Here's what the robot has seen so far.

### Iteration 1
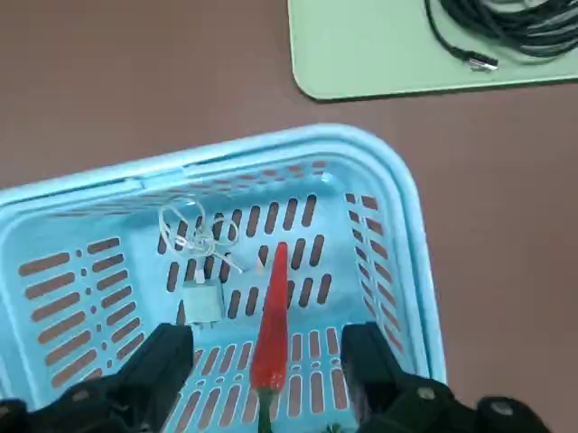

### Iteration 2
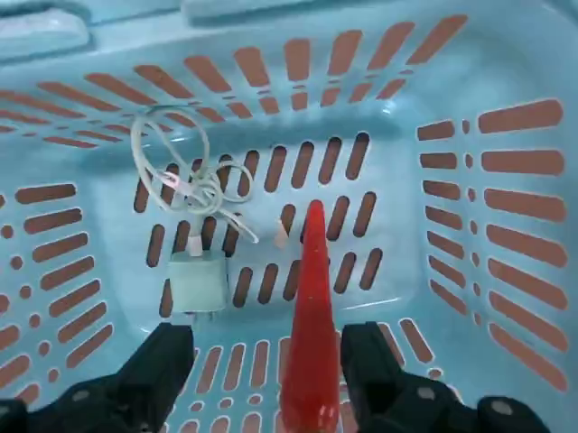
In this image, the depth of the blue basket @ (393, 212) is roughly 285 mm.
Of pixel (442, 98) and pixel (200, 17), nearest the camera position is pixel (200, 17).
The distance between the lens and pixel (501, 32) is 126 mm.
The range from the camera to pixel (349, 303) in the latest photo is 299 mm.
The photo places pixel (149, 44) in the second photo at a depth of 114 mm.
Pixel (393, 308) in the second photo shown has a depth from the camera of 292 mm.
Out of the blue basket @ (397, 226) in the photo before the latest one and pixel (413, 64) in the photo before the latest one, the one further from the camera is pixel (413, 64) in the photo before the latest one.
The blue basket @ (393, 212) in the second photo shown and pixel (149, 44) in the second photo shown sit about 220 mm from each other.
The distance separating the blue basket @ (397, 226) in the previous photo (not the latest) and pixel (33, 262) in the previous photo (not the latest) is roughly 289 mm.
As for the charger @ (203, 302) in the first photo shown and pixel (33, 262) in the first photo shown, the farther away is the charger @ (203, 302) in the first photo shown.
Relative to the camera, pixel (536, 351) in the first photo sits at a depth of 403 mm.
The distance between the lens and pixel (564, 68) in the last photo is 120 mm.
